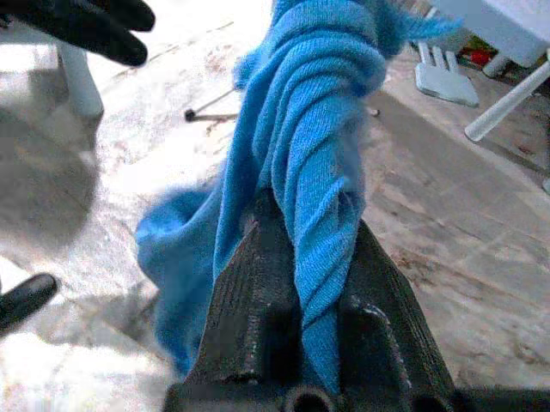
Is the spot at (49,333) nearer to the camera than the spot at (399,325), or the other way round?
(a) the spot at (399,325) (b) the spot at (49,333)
a
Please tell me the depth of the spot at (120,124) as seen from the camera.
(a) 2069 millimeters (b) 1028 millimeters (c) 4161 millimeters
b
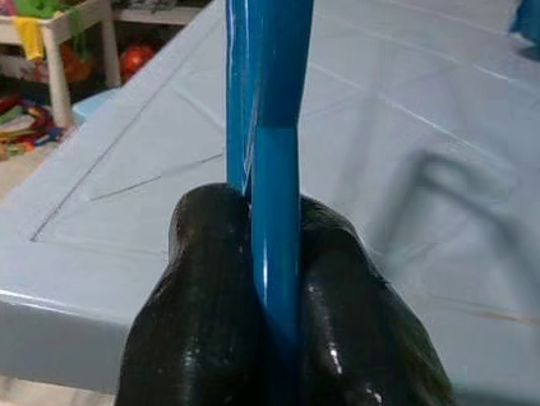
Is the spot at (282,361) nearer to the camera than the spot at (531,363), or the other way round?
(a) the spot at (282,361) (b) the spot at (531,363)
a
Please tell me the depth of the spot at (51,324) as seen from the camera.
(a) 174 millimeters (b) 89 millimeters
a
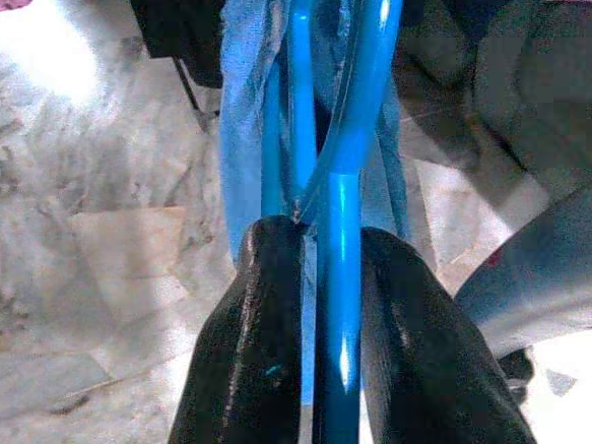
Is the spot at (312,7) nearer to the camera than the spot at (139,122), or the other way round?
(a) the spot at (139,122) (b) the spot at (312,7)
b
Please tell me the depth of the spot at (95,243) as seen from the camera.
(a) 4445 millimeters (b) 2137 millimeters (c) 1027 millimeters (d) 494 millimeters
c
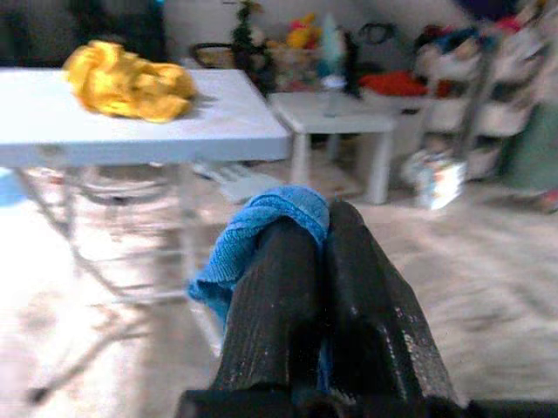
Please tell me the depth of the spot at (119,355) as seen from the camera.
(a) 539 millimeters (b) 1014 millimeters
b
